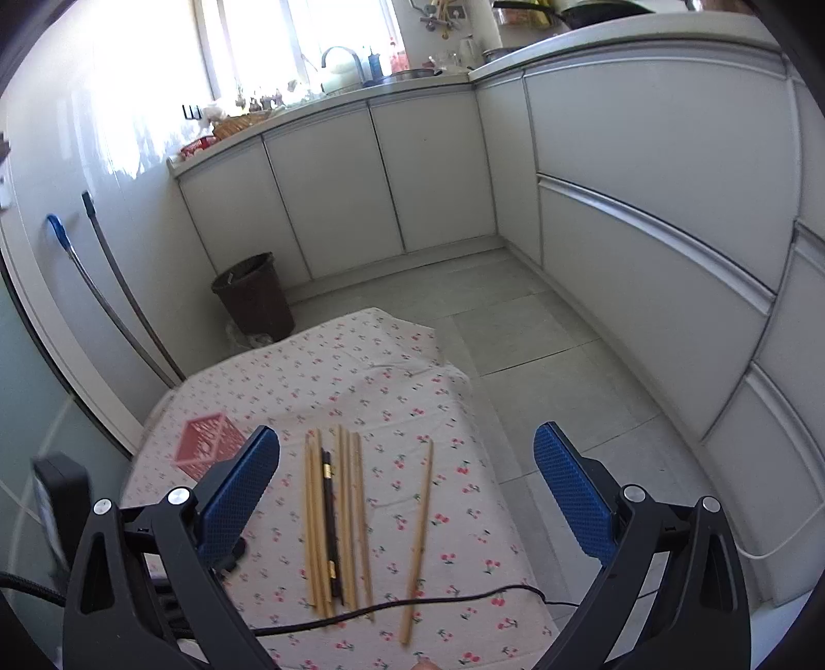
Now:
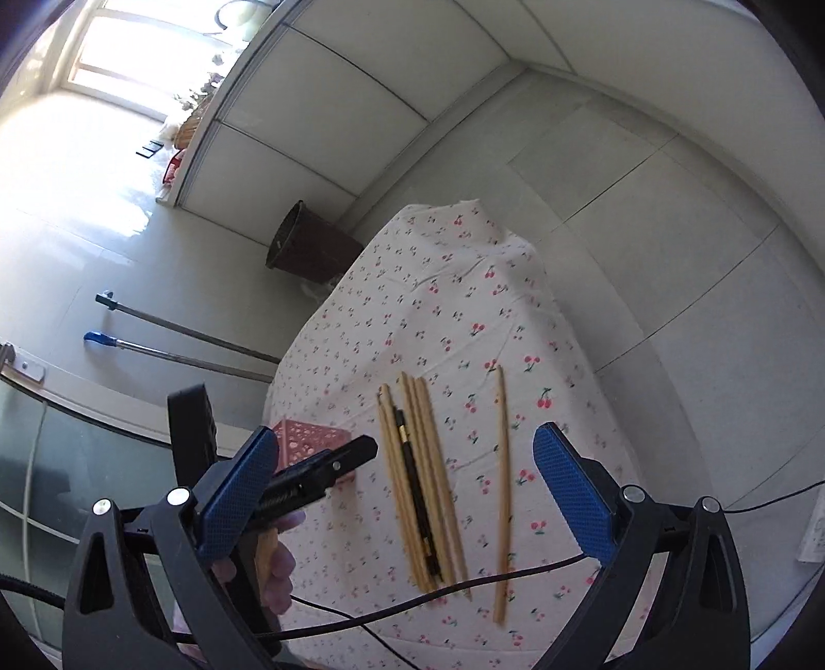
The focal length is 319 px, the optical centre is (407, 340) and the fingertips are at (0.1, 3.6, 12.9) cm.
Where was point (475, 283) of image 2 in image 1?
[422, 382]
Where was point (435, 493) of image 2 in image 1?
[350, 523]
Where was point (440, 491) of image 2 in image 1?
[355, 523]
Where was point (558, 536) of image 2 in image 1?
[468, 567]
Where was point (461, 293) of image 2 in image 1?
[409, 385]
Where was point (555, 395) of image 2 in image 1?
[471, 467]
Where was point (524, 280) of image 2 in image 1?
[458, 394]
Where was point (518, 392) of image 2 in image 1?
[443, 460]
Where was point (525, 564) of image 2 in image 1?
[435, 590]
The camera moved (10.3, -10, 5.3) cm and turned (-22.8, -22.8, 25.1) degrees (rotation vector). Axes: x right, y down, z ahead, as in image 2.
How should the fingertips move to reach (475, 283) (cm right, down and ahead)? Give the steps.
Match in image 1: (422, 382)
Lens distortion: small
With the camera's turn undone = (422, 382) rotated by (22.8, 22.8, -25.1) degrees = (549, 209)
Shift in x = 549 - 475 = 74 px
Pixels from centre = 549 - 407 = 142 px
Depth = (focal length * move right - pixels from centre * move ahead) / shift = (319 * 10.3 - 142 * 5.3) / 74 = (3285.7 - 752.6) / 74 = 2533.1 / 74 = 34.2 cm
Right of the camera ~ 7.5 cm
Down from the camera ~ -6.3 cm
Offset = (right, down, depth) - fingertips = (7.5, -6.3, 34.2) - (0.1, 3.6, 12.9) = (7.4, -9.9, 21.3) cm
Between the fingers? no
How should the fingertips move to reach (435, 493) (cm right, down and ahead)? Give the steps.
Match in image 1: (350, 523)
Lens distortion: too large to triangulate
Depth by eye ~ 29.1 cm
Right of the camera ~ 2.8 cm
Down from the camera ~ 15.3 cm
Offset = (right, down, depth) - fingertips = (2.8, 15.3, 29.1) - (0.1, 3.6, 12.9) = (2.7, 11.7, 16.2) cm
Between the fingers? no
